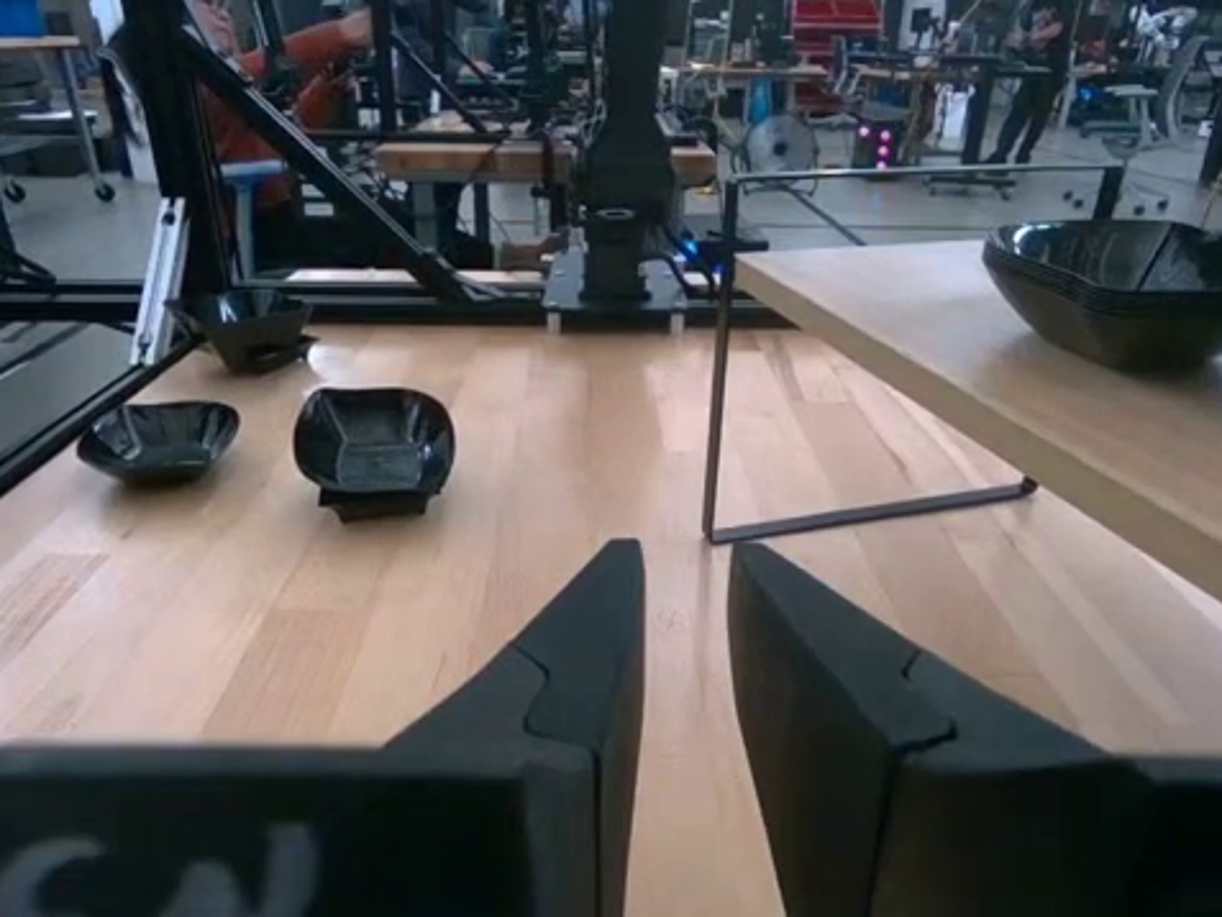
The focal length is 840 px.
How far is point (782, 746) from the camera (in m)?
0.086
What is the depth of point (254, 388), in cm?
67.0
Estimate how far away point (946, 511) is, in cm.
50.1
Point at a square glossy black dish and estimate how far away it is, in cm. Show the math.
Position in the image: (372, 441)
Edges: (295, 455), (452, 455)
Apparent size = 452 - 295 = 157 px
Real size ≈ 8.7 cm
Depth = focal length * real size / apparent size = 840 * 8.7 / 157 = 46.5 cm
